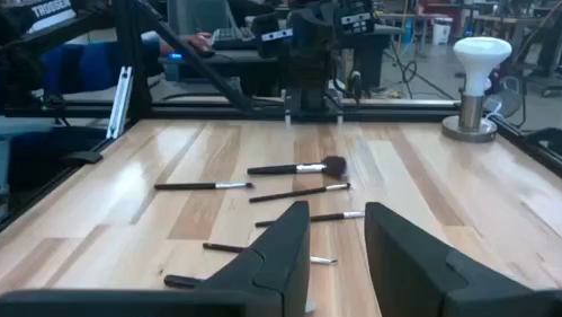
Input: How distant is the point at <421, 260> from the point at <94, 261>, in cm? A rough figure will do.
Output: 37
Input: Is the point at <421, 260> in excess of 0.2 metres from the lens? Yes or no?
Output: No.
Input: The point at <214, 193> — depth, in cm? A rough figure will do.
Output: 48
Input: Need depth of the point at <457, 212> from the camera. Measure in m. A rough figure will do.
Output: 0.43
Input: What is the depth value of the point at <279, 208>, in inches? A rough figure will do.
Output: 18
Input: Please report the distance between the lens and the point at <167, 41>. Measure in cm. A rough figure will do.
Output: 71
